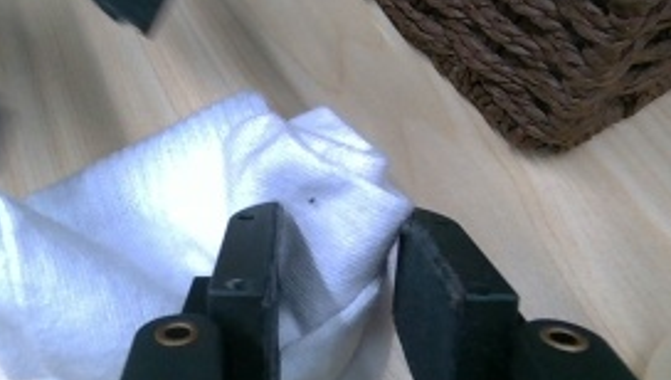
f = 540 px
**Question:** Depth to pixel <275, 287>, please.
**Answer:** about 78 mm

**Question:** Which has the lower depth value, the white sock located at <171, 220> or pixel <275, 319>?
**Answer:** pixel <275, 319>

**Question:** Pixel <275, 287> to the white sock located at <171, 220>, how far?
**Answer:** about 32 mm

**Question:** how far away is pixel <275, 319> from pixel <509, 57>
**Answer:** about 103 mm

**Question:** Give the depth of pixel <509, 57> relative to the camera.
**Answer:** about 146 mm

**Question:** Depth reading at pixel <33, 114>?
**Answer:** about 160 mm

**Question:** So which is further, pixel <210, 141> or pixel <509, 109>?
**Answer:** pixel <509, 109>

